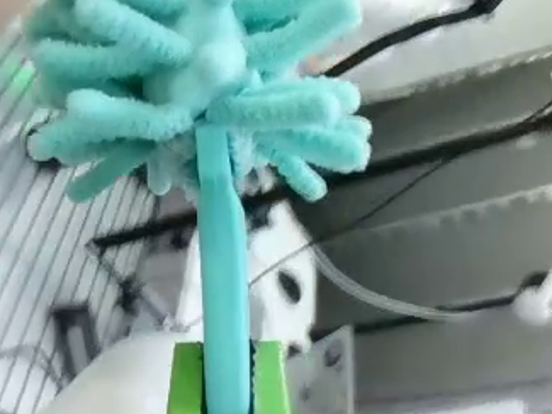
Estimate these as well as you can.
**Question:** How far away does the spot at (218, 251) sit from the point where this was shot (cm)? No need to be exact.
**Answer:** ~12 cm

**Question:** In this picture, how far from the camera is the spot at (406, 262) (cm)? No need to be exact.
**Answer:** ~345 cm

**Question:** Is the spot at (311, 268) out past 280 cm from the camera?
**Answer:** No

